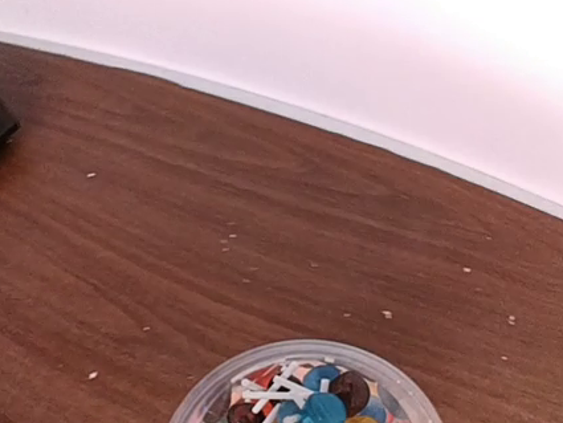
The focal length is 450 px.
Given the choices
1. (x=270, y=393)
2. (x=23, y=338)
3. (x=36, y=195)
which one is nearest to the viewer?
(x=270, y=393)

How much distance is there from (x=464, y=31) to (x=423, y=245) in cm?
18.5

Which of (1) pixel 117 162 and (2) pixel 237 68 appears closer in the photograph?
(1) pixel 117 162

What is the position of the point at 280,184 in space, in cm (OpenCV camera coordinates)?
(-0.1, -2.3, 39.2)

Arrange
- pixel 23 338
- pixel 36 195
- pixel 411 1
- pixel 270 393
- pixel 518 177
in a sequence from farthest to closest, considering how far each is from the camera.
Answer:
pixel 518 177 → pixel 36 195 → pixel 411 1 → pixel 23 338 → pixel 270 393

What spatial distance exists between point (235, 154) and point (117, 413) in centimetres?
24.2

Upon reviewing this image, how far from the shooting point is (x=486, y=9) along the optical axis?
305 millimetres

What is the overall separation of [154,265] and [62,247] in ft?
0.270

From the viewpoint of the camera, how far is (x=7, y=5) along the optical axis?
0.472 metres

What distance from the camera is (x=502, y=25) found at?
0.309 metres

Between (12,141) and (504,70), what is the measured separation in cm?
46.7

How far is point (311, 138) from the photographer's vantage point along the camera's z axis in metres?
0.425

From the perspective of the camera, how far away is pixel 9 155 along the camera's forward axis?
38.7 cm

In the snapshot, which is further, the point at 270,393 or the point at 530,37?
the point at 530,37

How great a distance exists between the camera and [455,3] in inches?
12.29

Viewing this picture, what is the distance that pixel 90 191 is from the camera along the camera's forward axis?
0.372 m

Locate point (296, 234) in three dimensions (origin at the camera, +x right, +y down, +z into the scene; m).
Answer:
(0.012, 0.018, 0.368)

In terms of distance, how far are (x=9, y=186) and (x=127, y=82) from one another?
0.164 metres

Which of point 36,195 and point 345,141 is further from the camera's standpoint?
point 345,141

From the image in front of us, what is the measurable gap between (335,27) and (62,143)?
27.7cm

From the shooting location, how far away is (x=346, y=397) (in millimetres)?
86

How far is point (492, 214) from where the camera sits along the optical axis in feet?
1.302

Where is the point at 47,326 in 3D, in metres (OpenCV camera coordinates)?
(-0.180, 0.086, 0.305)
